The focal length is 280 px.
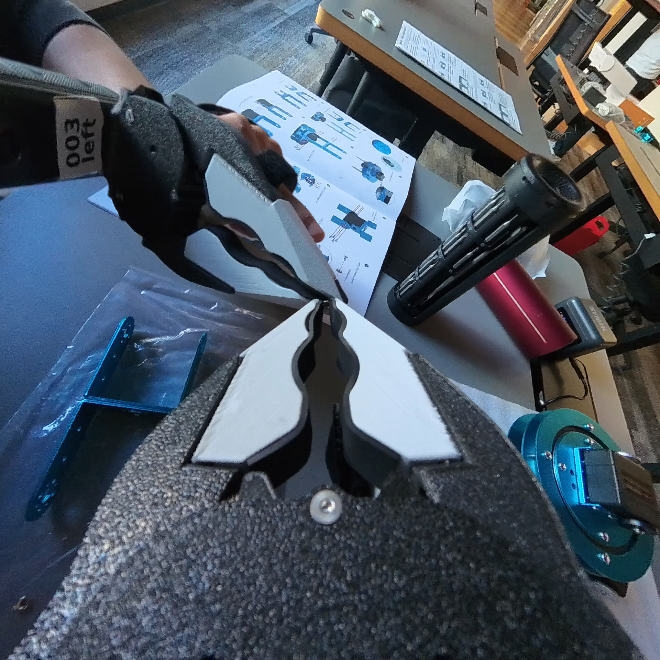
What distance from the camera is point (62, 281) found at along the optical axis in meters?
0.219

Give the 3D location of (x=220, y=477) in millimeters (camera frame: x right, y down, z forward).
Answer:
(-24, 32, 60)

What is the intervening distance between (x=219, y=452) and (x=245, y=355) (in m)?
0.036

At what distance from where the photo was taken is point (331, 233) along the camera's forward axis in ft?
1.137

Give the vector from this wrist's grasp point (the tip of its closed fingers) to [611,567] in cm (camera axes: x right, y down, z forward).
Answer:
(20.0, 18.3, 4.4)

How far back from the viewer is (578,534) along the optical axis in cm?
19.8

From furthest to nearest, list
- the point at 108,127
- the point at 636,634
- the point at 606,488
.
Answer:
the point at 636,634
the point at 606,488
the point at 108,127

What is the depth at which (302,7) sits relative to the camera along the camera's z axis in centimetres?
256.3

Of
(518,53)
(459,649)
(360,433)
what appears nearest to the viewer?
(459,649)

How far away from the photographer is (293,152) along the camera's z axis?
14.96 inches

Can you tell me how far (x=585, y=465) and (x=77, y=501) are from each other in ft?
1.181

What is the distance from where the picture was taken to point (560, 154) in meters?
2.162

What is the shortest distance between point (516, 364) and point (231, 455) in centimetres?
41.1

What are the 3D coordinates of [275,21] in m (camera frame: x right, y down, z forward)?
(-0.442, -2.498, 2.244)

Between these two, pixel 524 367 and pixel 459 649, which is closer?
pixel 459 649

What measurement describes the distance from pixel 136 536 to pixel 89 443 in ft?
0.609

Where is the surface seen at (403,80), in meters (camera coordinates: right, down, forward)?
(0.190, -0.644, 0.716)

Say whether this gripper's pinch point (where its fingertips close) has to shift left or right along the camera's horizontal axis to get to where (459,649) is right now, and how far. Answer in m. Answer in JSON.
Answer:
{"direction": "right", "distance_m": 0.018}

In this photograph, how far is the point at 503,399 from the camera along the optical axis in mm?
329

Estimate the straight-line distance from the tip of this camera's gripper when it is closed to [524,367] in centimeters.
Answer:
35.1

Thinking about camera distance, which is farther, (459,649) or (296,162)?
(296,162)

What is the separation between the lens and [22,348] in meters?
0.192

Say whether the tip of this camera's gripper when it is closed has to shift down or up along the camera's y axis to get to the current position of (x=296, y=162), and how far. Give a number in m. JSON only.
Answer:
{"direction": "up", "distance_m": 0.213}

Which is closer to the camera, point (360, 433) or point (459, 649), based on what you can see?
point (459, 649)

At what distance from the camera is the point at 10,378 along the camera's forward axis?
0.184m

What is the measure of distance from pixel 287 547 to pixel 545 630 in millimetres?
38

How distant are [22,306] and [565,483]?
1.412 feet
